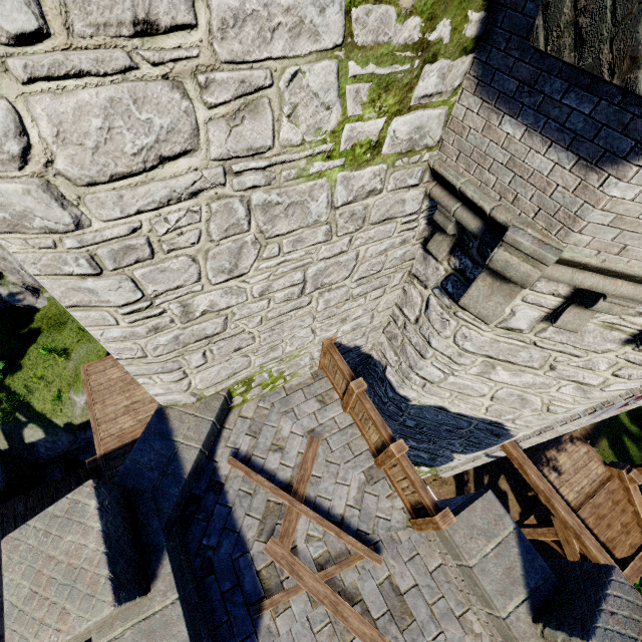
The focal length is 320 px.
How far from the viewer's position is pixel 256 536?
5.30 metres

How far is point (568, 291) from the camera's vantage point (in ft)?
12.7

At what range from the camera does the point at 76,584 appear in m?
3.37

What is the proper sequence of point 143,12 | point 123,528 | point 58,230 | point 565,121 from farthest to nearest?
point 123,528, point 565,121, point 58,230, point 143,12

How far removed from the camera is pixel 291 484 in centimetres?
576

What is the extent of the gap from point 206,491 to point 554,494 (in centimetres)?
826

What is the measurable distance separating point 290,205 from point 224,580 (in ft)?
18.2

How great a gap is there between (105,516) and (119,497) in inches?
22.2

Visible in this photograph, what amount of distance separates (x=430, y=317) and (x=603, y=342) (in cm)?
231

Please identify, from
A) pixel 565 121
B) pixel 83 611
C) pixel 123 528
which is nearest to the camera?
pixel 565 121

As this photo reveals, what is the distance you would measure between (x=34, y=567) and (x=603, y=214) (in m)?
6.62

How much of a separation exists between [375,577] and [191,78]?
260 inches

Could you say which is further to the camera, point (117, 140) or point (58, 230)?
point (58, 230)

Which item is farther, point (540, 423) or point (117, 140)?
point (540, 423)

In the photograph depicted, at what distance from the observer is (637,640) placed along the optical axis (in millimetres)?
3559

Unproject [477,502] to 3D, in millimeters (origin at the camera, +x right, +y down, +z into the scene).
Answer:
(2382, 2748, 4871)

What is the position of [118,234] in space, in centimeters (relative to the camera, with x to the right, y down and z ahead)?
(-159, -68, 253)

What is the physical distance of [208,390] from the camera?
5262 mm

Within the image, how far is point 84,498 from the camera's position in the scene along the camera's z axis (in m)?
3.71

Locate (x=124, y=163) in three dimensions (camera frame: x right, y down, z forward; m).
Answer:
(-1.33, -1.07, 2.17)

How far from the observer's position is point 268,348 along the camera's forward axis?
5.19 meters

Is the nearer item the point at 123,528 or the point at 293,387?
the point at 123,528

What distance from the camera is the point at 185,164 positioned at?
237 cm
